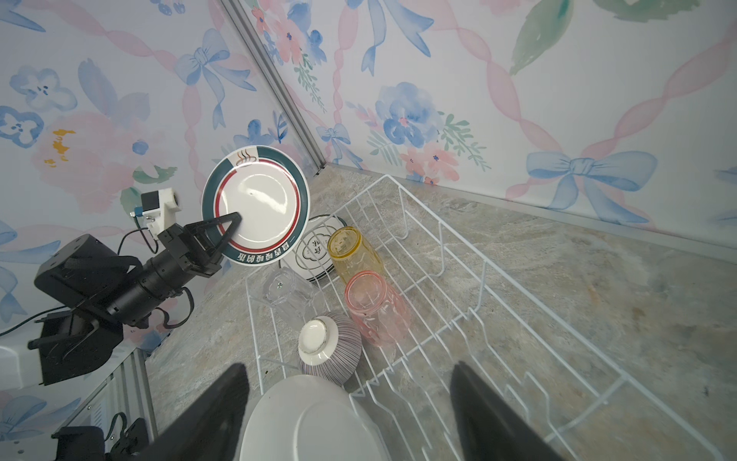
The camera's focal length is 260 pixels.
How much left-right adjustment before the fingers are lined up with the plate at (257, 184)?
A: left by 15 centimeters
B: right by 15 centimeters
-> A: left by 15 centimeters
The pink tumbler at (377, 306) — left of the gripper or not?
A: No
B: Yes
-> A: No
Horizontal alignment with the dish rack at (482, 322) requires moving which way, left or right?
A: right
B: left
-> A: right
